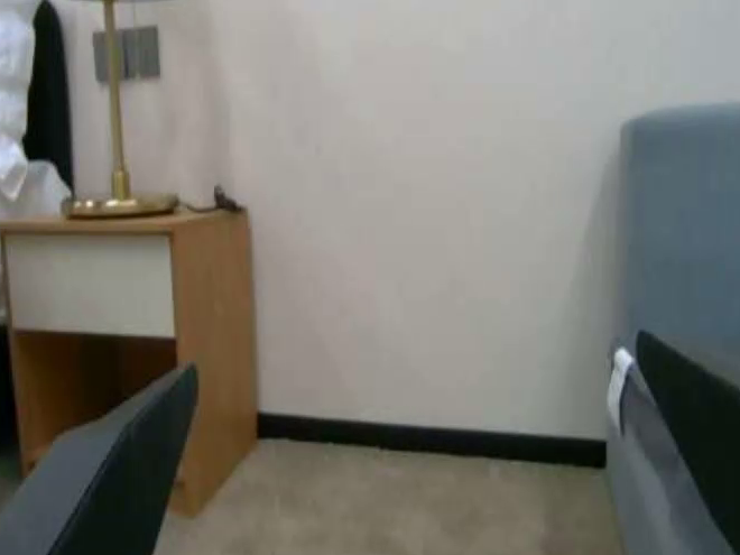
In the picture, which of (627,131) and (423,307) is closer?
(627,131)

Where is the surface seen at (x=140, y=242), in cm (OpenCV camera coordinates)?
(-42.0, -4.7, 101.3)

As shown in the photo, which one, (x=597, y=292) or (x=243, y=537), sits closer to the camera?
(x=243, y=537)

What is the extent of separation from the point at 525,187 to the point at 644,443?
0.59 metres

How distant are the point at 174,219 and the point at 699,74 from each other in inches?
41.34

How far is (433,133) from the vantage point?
1.21m

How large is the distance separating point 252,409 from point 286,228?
1.113 ft

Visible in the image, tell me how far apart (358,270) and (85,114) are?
2.456ft

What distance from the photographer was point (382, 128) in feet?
4.04

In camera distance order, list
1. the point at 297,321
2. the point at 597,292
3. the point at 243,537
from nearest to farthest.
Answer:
the point at 243,537, the point at 597,292, the point at 297,321

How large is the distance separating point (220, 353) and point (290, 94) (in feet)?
1.53

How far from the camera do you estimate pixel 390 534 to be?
1.02m

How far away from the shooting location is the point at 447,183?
1.21 metres

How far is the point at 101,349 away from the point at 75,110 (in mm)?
454

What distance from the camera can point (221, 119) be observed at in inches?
51.72

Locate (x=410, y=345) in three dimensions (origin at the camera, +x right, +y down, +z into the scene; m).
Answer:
(0.094, 0.120, 1.276)

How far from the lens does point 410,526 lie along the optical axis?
1.04 metres

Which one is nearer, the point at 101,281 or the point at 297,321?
the point at 101,281

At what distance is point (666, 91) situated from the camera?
1.10 m

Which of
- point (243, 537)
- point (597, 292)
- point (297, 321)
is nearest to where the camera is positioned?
point (243, 537)

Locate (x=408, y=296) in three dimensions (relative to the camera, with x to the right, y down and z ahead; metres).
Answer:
(0.088, 0.034, 1.263)

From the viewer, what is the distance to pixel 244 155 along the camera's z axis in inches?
51.62

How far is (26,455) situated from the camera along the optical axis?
1.14m
